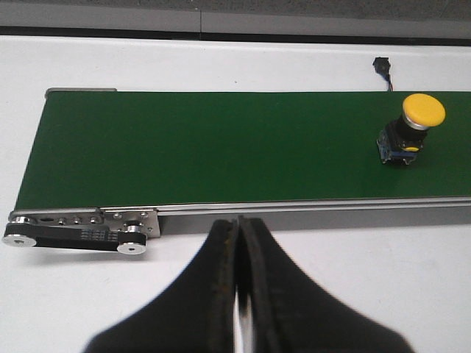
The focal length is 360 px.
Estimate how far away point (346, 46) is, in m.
0.607
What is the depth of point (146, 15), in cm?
55.4
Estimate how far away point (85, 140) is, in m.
0.377
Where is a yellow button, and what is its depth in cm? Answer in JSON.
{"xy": [424, 109], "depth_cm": 34.2}
